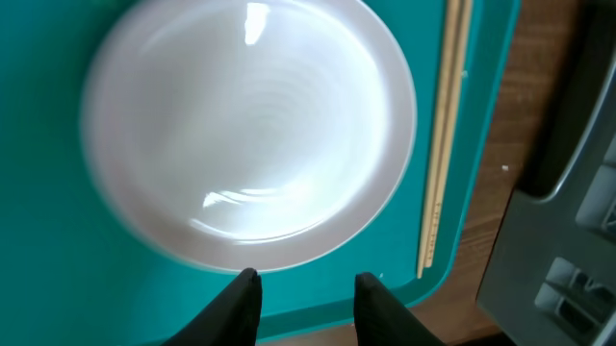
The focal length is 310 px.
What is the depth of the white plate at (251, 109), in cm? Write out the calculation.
Real size ≈ 19.8 cm
Edges: (83, 135), (414, 135)
Apparent size = 414 - 83 = 331 px
Depth = focal length * real size / apparent size = 310 * 19.8 / 331 = 18.5 cm
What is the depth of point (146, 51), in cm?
15.5
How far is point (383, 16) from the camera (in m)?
0.176
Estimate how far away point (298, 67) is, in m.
0.176
